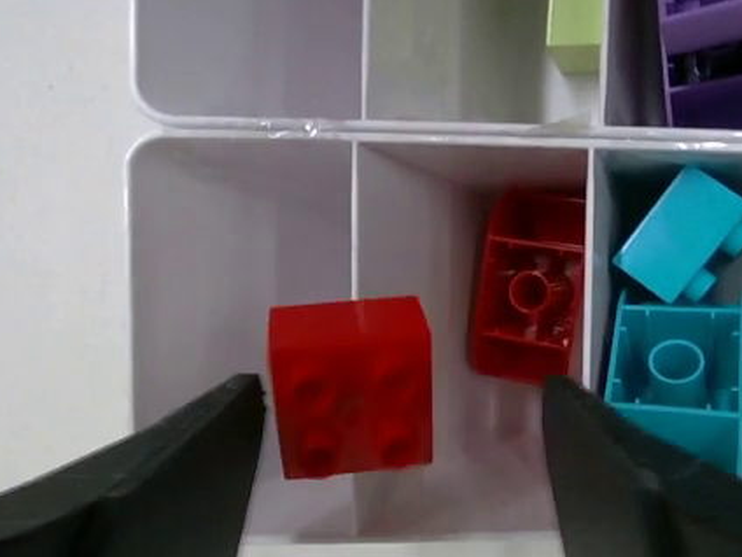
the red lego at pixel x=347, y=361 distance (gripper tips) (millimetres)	24
